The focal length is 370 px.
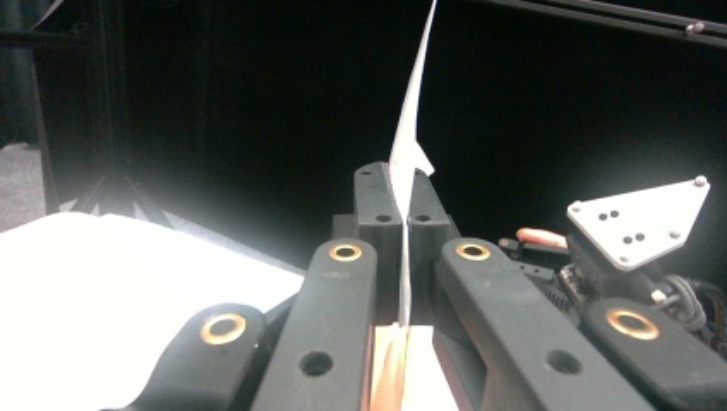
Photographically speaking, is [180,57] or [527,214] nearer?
[527,214]

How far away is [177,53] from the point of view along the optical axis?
1232 millimetres

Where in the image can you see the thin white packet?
(412, 110)

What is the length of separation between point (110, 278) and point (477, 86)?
2.957 ft

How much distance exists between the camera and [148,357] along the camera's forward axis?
0.260 metres

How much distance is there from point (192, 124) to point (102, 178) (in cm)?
35.7

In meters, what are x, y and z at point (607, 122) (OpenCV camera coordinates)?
(0.593, -0.203, 0.897)

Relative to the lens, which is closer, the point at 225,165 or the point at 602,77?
the point at 602,77

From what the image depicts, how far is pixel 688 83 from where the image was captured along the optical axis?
32.49 inches

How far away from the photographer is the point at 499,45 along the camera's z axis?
0.916 m

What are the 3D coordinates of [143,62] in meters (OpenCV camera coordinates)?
(-0.746, -0.486, 1.249)

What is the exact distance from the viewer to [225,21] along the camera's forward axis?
1152 mm

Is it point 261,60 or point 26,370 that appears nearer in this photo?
point 26,370

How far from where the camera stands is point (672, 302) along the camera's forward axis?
0.678 ft

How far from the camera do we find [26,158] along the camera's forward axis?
1.928 metres

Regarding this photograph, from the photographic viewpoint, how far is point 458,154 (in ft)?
3.380

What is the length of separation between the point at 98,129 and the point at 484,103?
120.6 cm

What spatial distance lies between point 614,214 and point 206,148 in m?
1.325
